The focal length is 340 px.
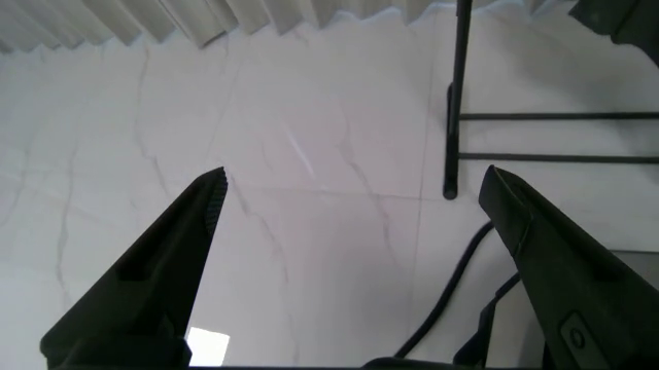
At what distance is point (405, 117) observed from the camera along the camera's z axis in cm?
111.3

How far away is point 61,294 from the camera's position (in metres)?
1.144

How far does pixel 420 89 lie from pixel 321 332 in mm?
833

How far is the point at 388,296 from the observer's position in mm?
903

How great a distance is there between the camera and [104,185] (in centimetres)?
130.5

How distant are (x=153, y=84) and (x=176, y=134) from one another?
340 mm

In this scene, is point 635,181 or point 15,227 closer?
point 635,181

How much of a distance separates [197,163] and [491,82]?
3.479ft

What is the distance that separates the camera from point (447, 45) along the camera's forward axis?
1190 mm

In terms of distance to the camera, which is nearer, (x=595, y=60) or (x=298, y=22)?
(x=595, y=60)

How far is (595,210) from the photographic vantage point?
862 millimetres

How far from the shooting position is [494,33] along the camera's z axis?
1.162 meters

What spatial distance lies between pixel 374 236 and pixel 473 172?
0.347 m

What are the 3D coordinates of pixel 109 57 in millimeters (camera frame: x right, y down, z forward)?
(-1084, -650, 1648)

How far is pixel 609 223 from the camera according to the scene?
843 millimetres

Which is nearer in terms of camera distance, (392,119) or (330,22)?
(392,119)

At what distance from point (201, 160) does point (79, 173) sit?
56.8cm

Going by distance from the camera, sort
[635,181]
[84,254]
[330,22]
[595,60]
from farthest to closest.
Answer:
[330,22], [84,254], [595,60], [635,181]

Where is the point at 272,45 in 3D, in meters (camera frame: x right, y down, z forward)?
(-0.232, -0.597, 1.405)

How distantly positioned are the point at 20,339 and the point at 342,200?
46.27 inches

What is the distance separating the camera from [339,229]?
3.316 feet

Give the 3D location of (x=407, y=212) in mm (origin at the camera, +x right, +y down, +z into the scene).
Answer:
(233, 73, 983)

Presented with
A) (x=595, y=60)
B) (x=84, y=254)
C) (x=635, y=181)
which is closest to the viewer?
(x=635, y=181)
